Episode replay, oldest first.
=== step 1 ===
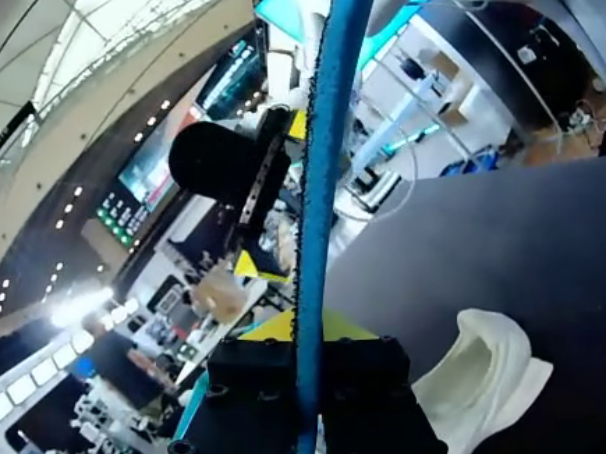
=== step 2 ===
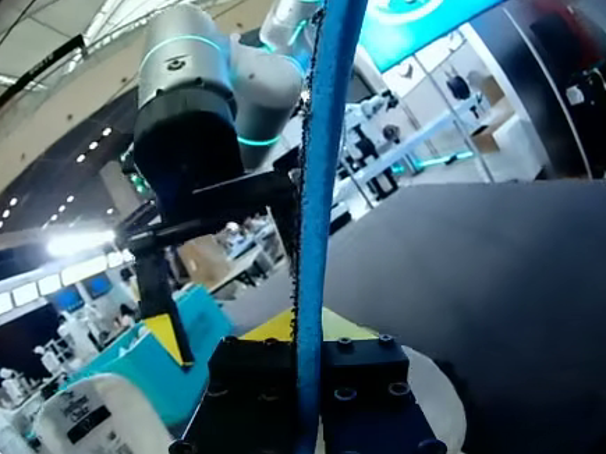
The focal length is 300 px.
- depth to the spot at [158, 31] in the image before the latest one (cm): 448
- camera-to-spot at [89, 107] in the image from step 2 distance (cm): 470
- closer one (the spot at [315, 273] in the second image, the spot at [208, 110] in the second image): spot at [315, 273] in the second image
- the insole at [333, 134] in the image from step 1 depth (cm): 6
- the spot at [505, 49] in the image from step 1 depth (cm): 118
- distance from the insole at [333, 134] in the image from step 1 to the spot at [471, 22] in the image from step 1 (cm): 202
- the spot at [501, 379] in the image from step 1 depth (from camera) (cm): 18
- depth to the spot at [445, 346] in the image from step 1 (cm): 36
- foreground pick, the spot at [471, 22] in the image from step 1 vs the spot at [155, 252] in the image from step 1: spot at [471, 22] in the image from step 1
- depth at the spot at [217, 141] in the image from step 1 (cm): 25
